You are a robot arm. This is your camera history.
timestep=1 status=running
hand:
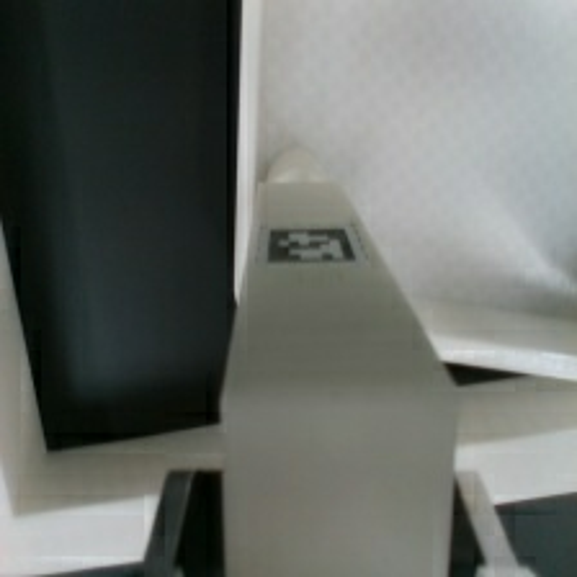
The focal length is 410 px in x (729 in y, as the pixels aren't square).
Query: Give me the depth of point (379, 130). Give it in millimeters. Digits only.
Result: 185
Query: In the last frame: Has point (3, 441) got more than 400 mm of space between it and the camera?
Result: No.
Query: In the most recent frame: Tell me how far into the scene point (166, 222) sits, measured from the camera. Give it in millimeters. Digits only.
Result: 194
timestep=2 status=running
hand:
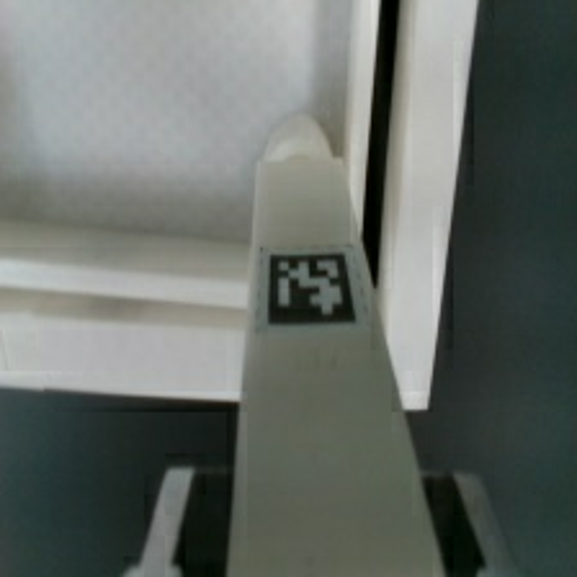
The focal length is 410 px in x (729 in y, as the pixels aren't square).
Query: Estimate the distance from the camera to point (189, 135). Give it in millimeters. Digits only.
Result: 180
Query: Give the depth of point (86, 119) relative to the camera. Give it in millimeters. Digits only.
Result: 180
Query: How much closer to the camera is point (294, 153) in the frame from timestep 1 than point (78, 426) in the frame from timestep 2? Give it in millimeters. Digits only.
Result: 37
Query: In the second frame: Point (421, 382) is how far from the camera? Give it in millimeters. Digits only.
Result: 176
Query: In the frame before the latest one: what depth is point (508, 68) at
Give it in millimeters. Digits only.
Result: 181
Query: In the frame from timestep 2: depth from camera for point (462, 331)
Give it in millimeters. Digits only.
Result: 201
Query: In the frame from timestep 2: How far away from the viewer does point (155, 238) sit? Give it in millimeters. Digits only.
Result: 189
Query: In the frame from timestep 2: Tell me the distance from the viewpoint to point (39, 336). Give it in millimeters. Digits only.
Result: 179
